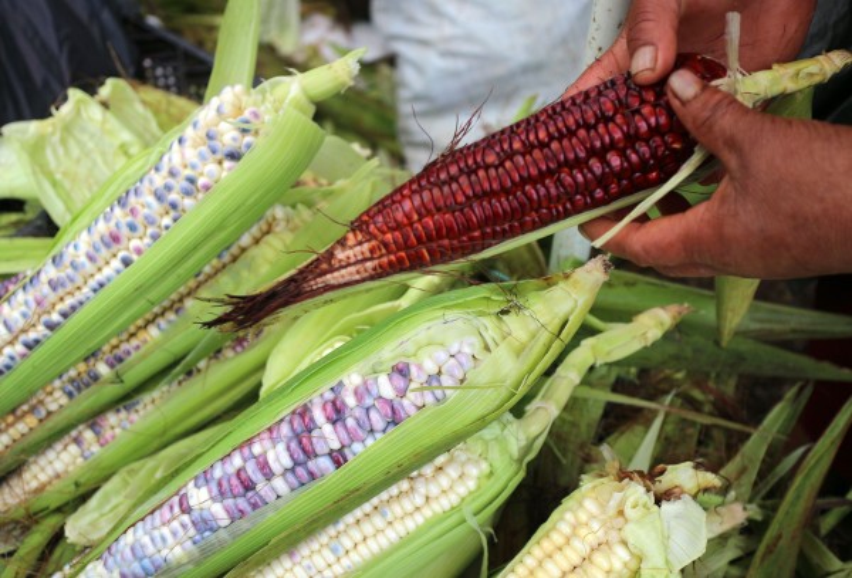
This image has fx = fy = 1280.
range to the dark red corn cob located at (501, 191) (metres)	0.47
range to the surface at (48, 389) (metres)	0.59
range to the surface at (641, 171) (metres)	0.46
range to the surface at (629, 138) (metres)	0.46
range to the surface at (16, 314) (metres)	0.57
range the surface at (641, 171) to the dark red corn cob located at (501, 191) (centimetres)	5
